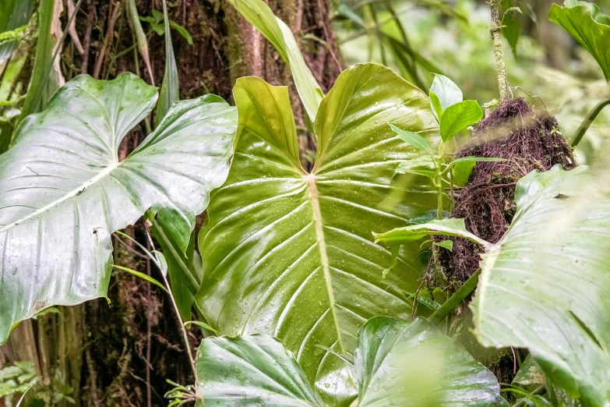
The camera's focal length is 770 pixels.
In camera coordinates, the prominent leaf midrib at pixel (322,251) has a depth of 1.2 m.
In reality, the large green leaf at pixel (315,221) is 0.3 m wide.
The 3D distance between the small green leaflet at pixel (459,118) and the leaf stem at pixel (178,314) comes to 0.5 m.
